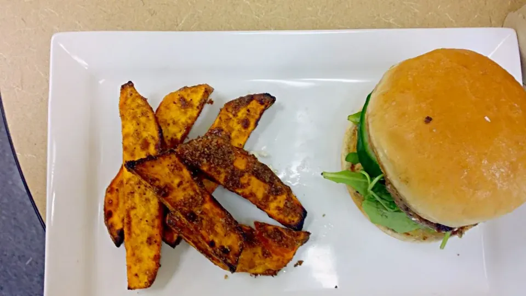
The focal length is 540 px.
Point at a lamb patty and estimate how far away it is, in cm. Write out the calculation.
Position in the image: (420, 218)
Edges: (385, 185), (461, 236)
Apparent size = √((461 - 385)² + (236 - 185)²) = 92 px
Physical size ≈ 5.5 cm
Depth = focal length · physical size / apparent size = 540 · 5.5 / 92 = 32.3 cm
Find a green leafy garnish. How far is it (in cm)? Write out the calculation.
Position in the image: (375, 200)
Edges: (324, 171), (413, 229)
Apparent size = √((413 - 324)² + (229 - 171)²) = 106 px
Physical size ≈ 6.8 cm
Depth = focal length · physical size / apparent size = 540 · 6.8 / 106 = 34.6 cm
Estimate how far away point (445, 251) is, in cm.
37.5
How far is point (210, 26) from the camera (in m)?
0.39
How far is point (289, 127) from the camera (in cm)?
38.1
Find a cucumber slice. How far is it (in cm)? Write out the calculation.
Position in the image: (366, 147)
Edges: (367, 96), (371, 177)
Apparent size = √((371 - 367)² + (177 - 96)²) = 81 px
Physical size ≈ 5.0 cm
Depth = focal length · physical size / apparent size = 540 · 5.0 / 81 = 33.3 cm
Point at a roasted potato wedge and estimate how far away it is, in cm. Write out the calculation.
Position in the image: (137, 193)
Edges: (130, 81), (143, 286)
Apparent size = √((143 - 130)² + (286 - 81)²) = 205 px
Physical size ≈ 11.9 cm
Depth = focal length · physical size / apparent size = 540 · 11.9 / 205 = 31.3 cm
